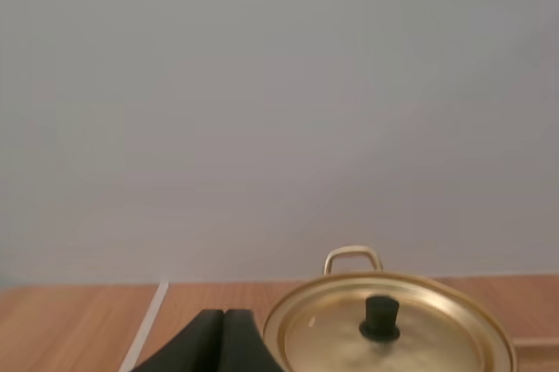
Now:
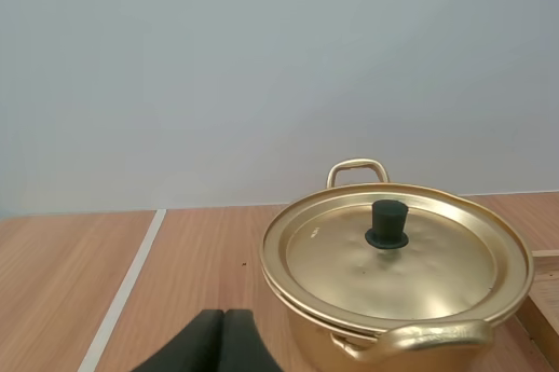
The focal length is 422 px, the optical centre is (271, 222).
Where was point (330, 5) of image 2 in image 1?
[328, 106]
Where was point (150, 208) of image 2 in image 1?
[153, 281]
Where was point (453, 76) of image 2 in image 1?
[441, 168]
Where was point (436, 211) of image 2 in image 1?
[426, 302]
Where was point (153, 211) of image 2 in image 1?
[156, 285]
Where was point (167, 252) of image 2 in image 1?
[169, 329]
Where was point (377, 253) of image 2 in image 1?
[370, 347]
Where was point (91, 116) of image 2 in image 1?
[103, 196]
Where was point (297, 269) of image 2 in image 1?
[295, 359]
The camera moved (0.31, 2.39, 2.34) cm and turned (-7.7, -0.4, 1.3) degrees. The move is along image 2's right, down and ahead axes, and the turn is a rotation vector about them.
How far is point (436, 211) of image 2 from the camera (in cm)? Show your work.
In image 1: (426, 302)
Lens distortion: small
With the camera's turn undone = (426, 302) rotated by (7.7, 0.4, -1.3) degrees = (428, 241)
Disparity in y = 241 - 211 = 30 px
Pixels from centre = 241 - 222 = 19 px
Depth = (focal length * move down - pixels from centre * move ahead) / disparity = (422 * 2.39 - 19 * 2.34) / 30 = (1008.58 - 44.46) / 30 = 964.12 / 30 = 32.1 cm
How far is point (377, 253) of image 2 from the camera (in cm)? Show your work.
In image 1: (370, 347)
Lens distortion: small
With the camera's turn undone = (370, 347) rotated by (7.7, 0.4, -1.3) degrees = (372, 285)
Disparity in y = 285 - 253 = 32 px
Pixels from centre = 285 - 222 = 63 px
Depth = (focal length * move down - pixels from centre * move ahead) / disparity = (422 * 2.39 - 63 * 2.34) / 32 = (1008.58 - 147.42) / 32 = 861.16 / 32 = 26.9 cm
